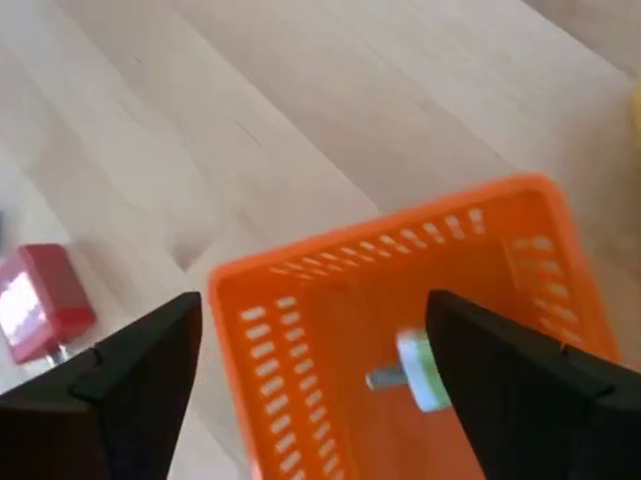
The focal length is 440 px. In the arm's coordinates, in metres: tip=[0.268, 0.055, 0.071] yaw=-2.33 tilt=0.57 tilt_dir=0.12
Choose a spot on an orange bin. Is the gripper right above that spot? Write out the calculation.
Orange bin: pixel (387, 300)
Spot straight below the gripper: (391, 280)
Offset right in the picture ≈ -0.002 m
Offset up in the picture ≈ -0.008 m
Picture right, in the arm's axes = (cos(yaw), sin(yaw)) = (cos(-2.33), sin(-2.33)) = (-0.688, -0.725)
Picture up, in the arm's axes = (-sin(yaw), cos(yaw)) = (0.725, -0.688)
Move = offset right * picture right + offset up * picture up = -0.002 * (-0.688, -0.725) + (-0.008) * (0.725, -0.688) = (-0.004, 0.007) m
Goal = tip + move = (0.268, 0.055) + (-0.004, 0.007) = (0.264, 0.062) m
Distance to move = sqrt((-0.004)^2 + 0.007^2) = 0.008 m
Lined up (within 0.02 m)? 0.008 < 0.02, so yes
